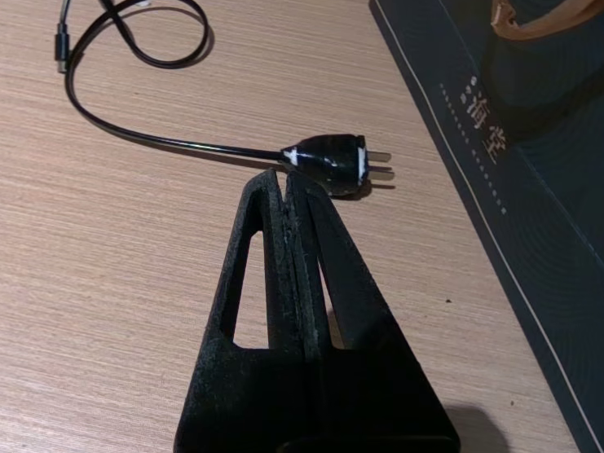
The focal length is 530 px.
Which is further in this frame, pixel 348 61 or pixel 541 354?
pixel 348 61

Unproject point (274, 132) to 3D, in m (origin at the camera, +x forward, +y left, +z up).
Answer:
(0.282, 0.016, 0.051)

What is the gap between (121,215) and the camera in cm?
23.7

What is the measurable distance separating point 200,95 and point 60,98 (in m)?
0.077

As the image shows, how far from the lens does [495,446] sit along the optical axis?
212mm

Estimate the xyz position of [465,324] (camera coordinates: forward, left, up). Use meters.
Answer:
(0.238, -0.070, -0.042)

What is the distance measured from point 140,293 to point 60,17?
191 mm

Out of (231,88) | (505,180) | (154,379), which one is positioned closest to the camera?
(154,379)

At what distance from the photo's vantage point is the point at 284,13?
0.341m

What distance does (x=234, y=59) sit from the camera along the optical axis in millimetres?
309

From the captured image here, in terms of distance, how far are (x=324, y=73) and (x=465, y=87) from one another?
0.088m

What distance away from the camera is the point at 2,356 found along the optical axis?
19.3 cm

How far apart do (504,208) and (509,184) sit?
0.012m

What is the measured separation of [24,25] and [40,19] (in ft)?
0.037

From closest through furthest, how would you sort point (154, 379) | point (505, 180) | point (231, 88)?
1. point (154, 379)
2. point (505, 180)
3. point (231, 88)

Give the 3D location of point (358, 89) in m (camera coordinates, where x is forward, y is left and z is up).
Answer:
(0.310, -0.032, 0.081)

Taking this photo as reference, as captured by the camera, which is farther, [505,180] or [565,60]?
[505,180]

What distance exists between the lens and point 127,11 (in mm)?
321

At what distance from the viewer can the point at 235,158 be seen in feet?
0.877

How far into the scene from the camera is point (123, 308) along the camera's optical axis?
213 millimetres

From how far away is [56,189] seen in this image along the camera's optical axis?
238 mm

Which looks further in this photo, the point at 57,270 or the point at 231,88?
the point at 231,88

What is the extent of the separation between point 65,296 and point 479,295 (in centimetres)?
18.2
